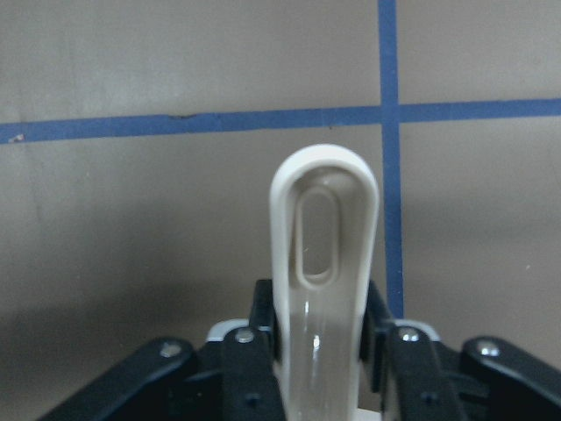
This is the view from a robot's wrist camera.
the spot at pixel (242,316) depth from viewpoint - 22 cm
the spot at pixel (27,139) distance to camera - 20 cm
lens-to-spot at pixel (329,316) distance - 15 cm
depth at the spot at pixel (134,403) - 9 cm
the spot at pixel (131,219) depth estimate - 21 cm
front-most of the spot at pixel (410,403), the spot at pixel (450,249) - The spot at pixel (410,403)
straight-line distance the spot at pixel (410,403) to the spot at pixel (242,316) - 15 cm
